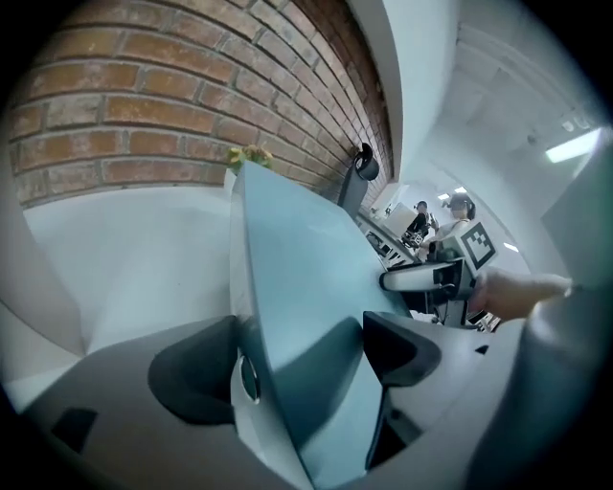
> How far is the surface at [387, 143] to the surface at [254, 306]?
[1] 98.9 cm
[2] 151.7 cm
[2] 151.7 cm
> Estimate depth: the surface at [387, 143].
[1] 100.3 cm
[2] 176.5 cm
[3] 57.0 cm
[1] 100.3 cm
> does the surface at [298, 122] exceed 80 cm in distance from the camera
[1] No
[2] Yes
[1] No
